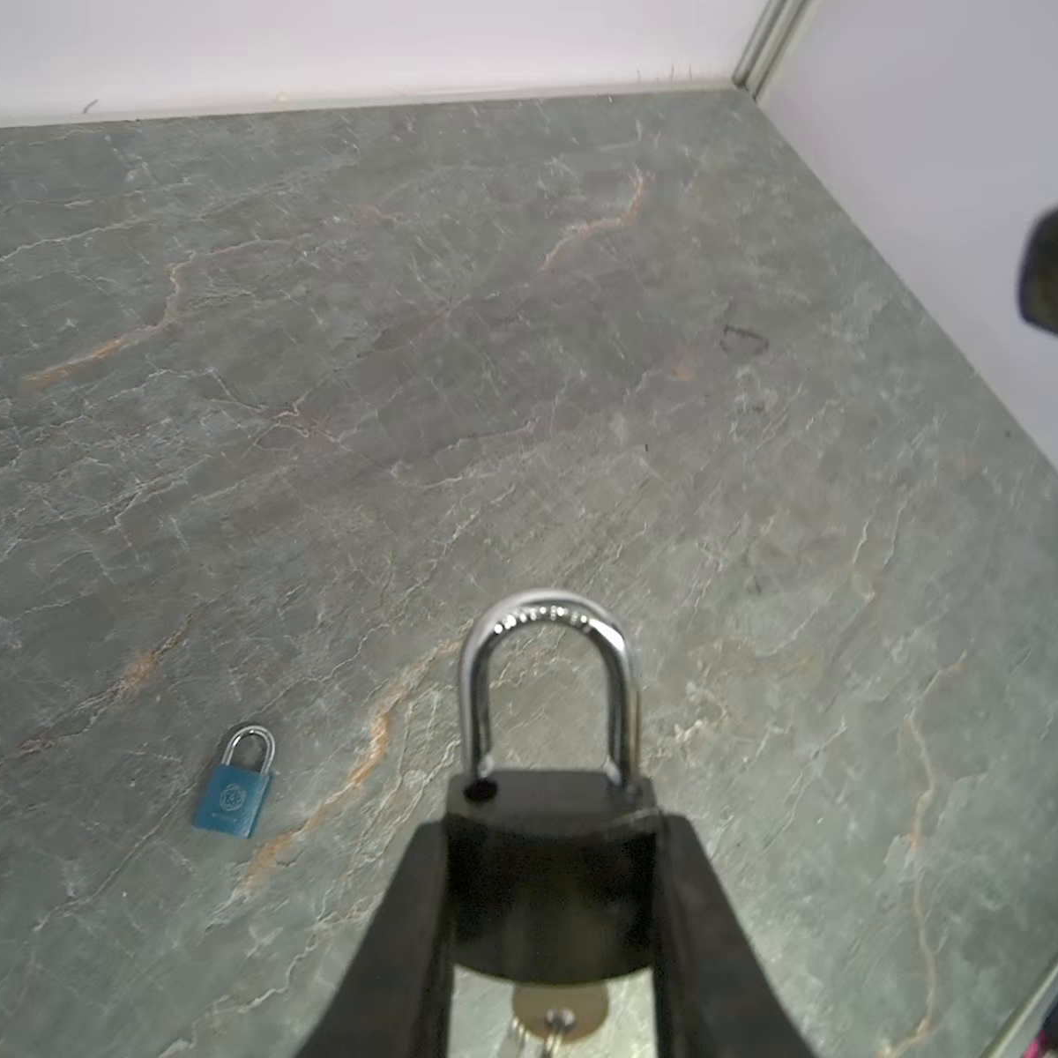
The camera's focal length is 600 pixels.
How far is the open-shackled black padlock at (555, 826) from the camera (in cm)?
8.4
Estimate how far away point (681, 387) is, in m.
0.45
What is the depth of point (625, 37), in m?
0.59
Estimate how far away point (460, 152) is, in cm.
49.4
